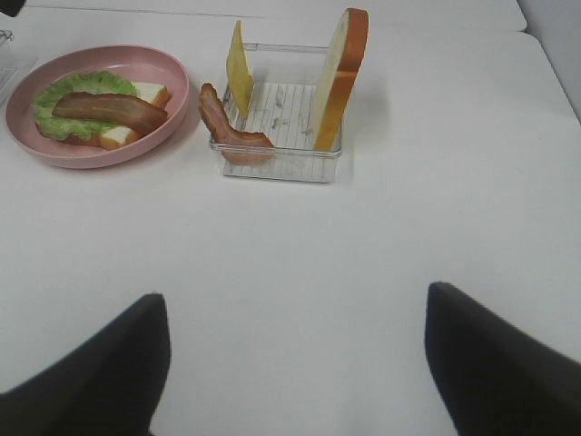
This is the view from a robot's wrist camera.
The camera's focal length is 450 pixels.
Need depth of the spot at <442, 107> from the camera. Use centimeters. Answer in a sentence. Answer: The distance from the camera to the spot at <442, 107> is 55.8 cm.
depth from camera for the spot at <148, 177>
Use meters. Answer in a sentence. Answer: From where the picture was taken, the spot at <148, 177> is about 0.483 m away.
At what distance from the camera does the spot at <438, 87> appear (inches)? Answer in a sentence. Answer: Looking through the camera, the spot at <438, 87> is about 23.0 in away.
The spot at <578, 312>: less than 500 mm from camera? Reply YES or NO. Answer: YES
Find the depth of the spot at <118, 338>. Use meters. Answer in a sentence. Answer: The camera is separated from the spot at <118, 338> by 0.092 m.
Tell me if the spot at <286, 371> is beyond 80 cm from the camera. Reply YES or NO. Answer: NO
